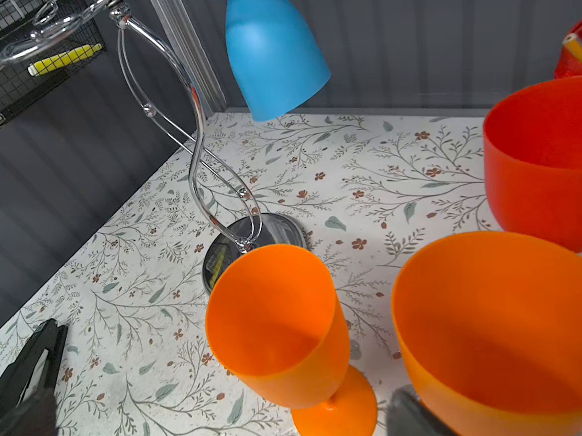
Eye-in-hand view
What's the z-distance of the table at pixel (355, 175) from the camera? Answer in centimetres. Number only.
50.8
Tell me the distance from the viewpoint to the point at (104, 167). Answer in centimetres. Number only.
66.3
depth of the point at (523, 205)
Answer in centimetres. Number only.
23.7
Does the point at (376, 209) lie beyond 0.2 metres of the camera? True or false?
true
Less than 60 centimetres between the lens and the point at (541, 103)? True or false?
true
